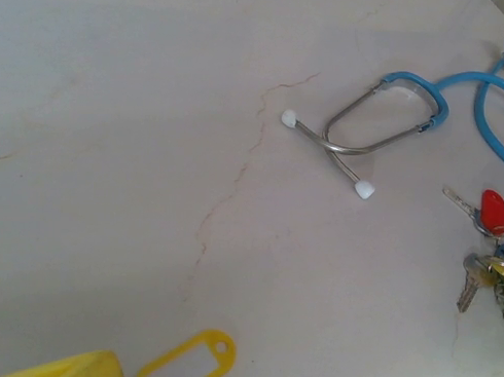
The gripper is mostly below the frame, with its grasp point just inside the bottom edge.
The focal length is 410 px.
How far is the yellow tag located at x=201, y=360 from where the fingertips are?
11.0 centimetres
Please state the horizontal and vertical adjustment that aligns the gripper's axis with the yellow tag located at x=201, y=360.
left by 5.2 centimetres, down by 6.7 centimetres
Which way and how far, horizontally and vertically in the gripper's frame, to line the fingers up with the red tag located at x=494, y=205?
right by 14.9 centimetres, down by 6.0 centimetres
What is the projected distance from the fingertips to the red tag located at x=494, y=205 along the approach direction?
23.4 centimetres
